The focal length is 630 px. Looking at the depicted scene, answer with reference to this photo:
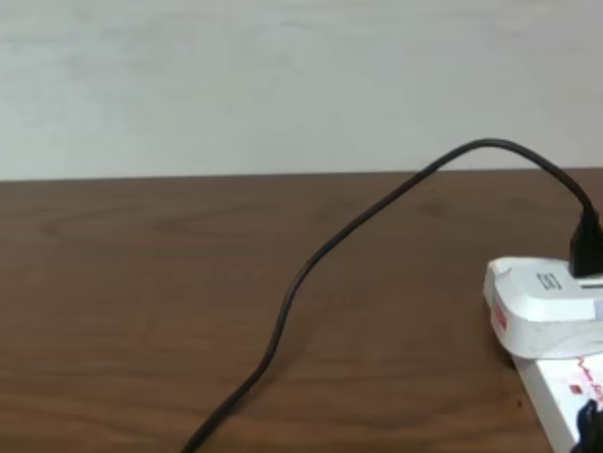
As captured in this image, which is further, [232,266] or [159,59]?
[159,59]

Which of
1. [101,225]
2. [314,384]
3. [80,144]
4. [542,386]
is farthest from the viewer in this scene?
[80,144]

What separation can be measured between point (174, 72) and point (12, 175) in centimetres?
20.8

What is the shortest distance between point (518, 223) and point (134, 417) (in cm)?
34.6

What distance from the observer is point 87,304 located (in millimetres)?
431

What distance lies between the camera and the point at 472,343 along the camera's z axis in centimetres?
38.8

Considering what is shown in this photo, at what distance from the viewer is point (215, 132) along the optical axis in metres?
0.61

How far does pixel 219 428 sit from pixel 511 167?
0.42 meters

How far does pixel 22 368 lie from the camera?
1.211 feet

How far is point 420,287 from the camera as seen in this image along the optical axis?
0.44 metres

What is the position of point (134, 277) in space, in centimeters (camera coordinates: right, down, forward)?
(-12.6, 3.9, 46.2)

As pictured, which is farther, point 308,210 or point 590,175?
point 590,175

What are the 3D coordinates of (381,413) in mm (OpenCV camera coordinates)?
(42, 100, 336)

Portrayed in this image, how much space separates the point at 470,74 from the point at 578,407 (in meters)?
0.35

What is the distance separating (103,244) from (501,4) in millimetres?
390

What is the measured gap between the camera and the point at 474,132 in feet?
1.99

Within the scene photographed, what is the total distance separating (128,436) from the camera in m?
0.32

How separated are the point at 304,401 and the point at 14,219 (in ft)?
1.16

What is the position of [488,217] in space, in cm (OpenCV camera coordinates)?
(15.2, -0.6, 53.4)

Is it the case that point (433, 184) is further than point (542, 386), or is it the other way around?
point (433, 184)

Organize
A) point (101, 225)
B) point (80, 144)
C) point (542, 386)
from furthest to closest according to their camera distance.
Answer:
1. point (80, 144)
2. point (101, 225)
3. point (542, 386)

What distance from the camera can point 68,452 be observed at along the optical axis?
0.31 meters

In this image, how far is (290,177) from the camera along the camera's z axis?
61.8 centimetres
